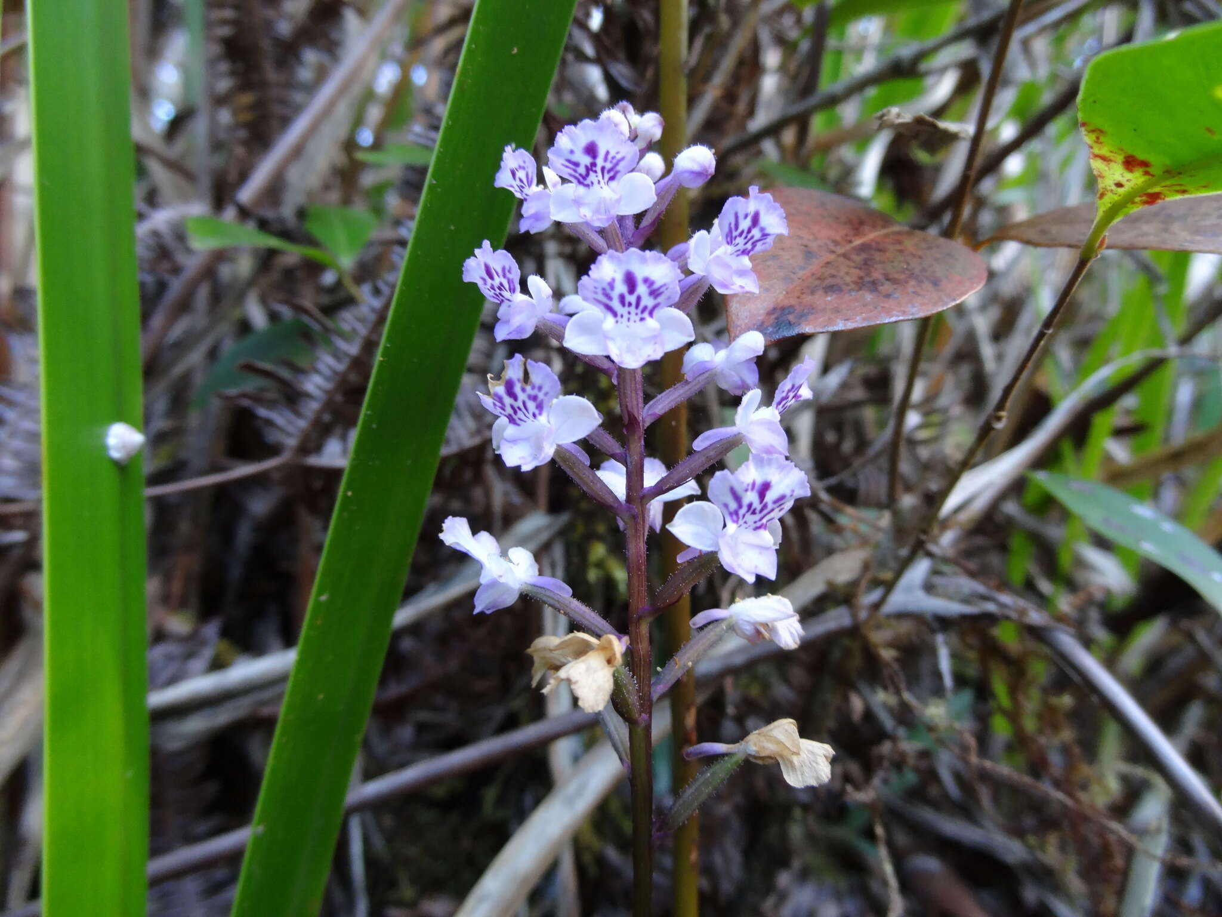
The purple spotted flower at (743, 515) — how wide is it in reality (m)? Roughly is fine. 0.01 m
